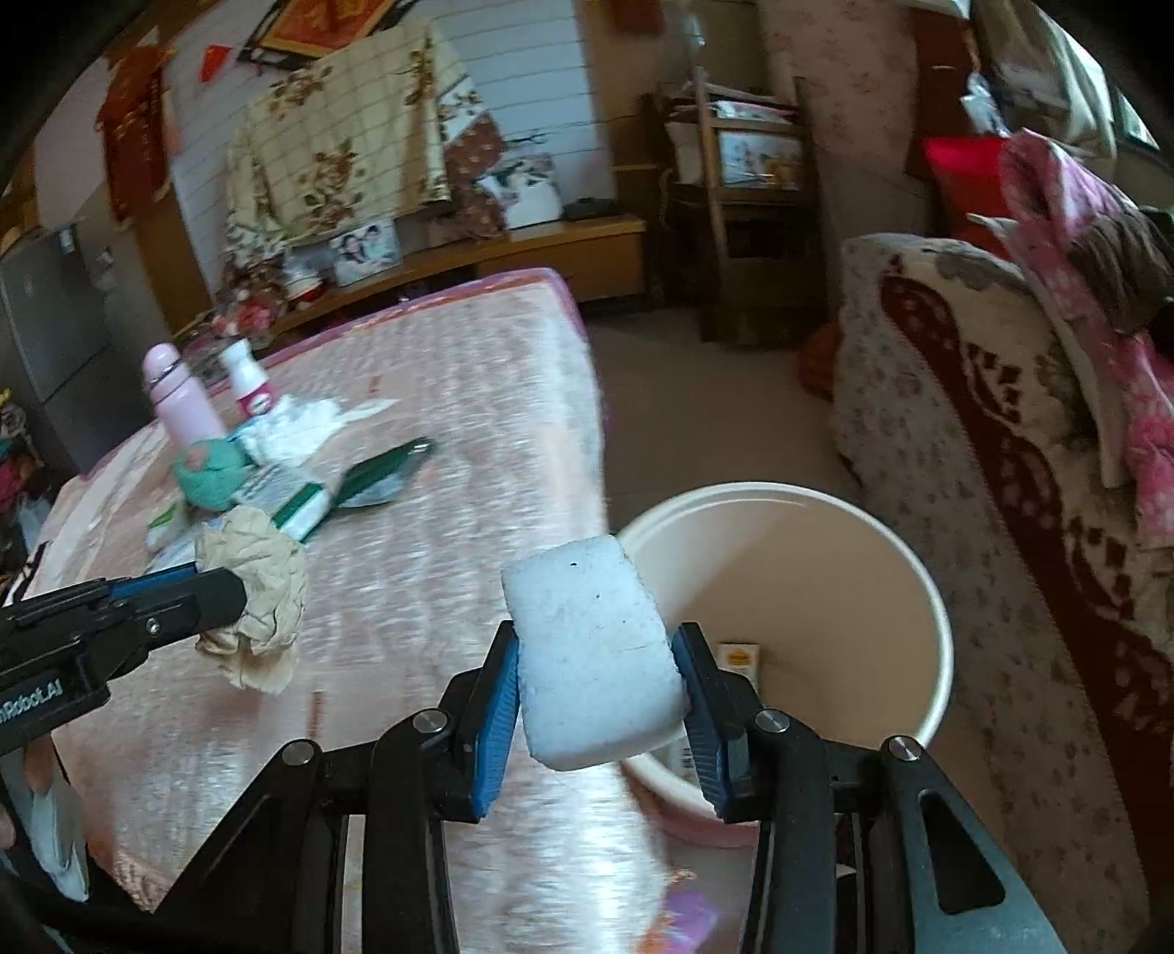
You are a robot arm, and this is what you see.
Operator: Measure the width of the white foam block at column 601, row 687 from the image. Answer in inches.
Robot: Around 1.4 inches.
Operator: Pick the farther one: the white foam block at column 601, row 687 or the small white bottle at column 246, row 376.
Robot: The small white bottle.
